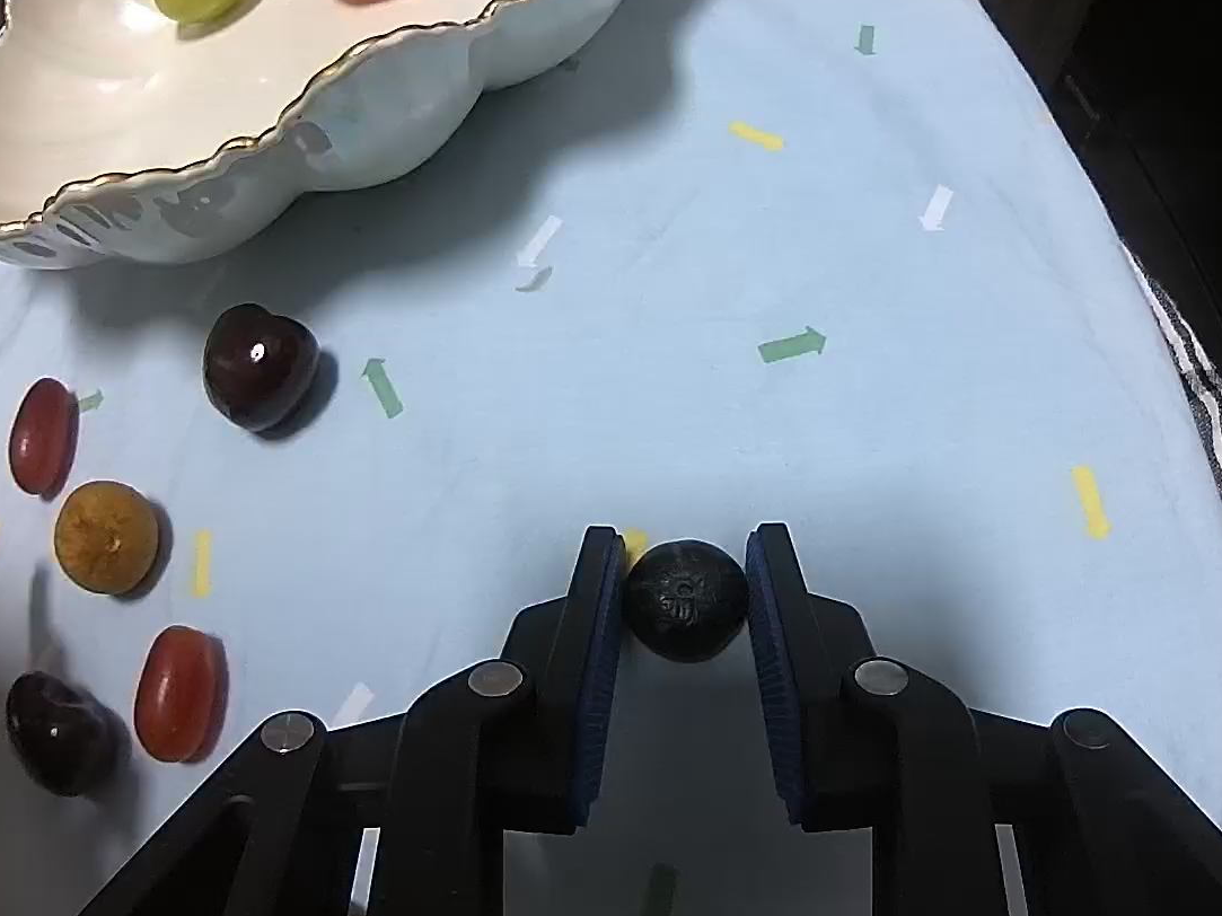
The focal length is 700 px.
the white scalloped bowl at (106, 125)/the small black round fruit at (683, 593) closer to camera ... the small black round fruit
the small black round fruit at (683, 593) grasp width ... 2.2 cm
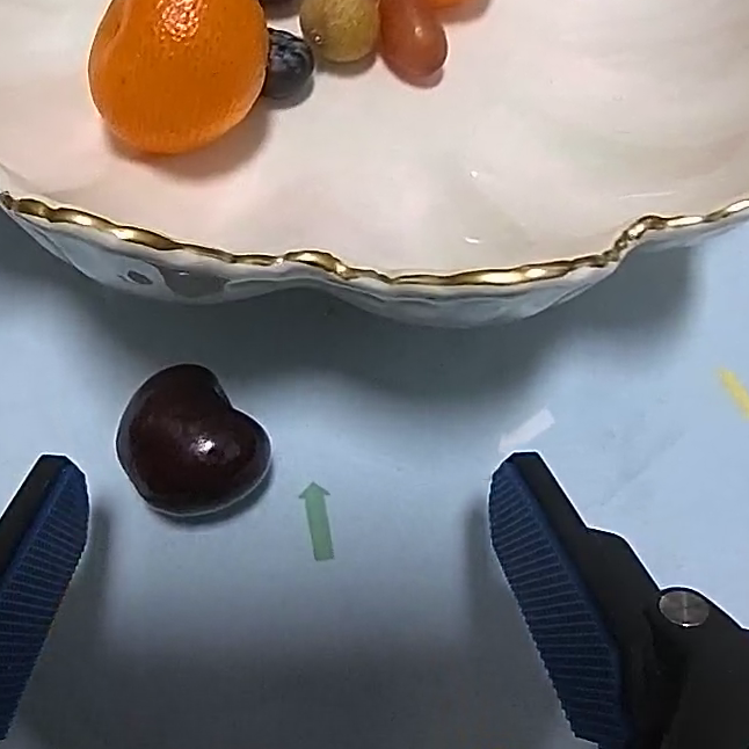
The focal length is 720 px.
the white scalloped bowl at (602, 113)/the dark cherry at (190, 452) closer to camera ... the dark cherry
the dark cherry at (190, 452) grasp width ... 2.9 cm
